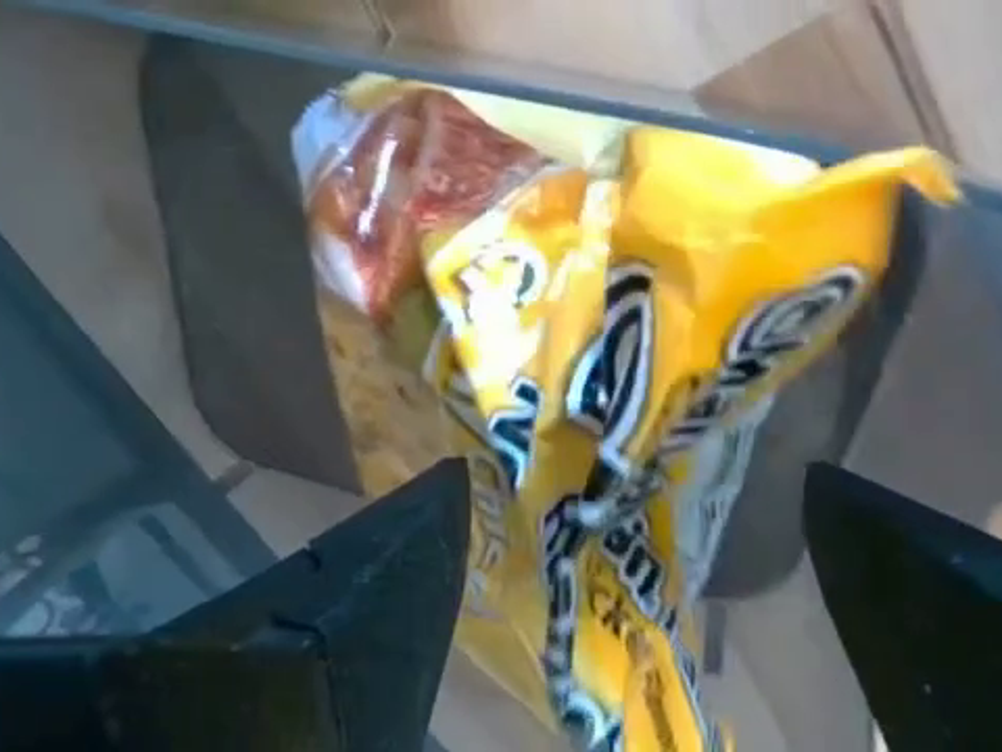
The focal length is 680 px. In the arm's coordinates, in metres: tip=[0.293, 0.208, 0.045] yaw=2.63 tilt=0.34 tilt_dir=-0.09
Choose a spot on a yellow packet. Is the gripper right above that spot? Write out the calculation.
Yellow packet: pixel (612, 356)
Where the gripper would land: (647, 493)
Offset right in the picture ≈ -0.007 m
Offset up in the picture ≈ 0.024 m
Picture right, in the arm's axes = (cos(yaw), sin(yaw)) = (cos(2.63), sin(2.63)) = (-0.872, 0.490)
Picture up, in the arm's axes = (-sin(yaw), cos(yaw)) = (-0.490, -0.872)
Move = offset right × picture right + offset up × picture up = -0.007 × (-0.872, 0.490) + 0.024 × (-0.490, -0.872) = (-0.006, -0.024) m
Target = tip + move = (0.293, 0.208) + (-0.006, -0.024) = (0.287, 0.184) m
Distance to move = √((-0.006)² + (-0.024)²) = 0.025 m
Lined up (within 0.02 m)? 0.025 ≥ 0.02, so no
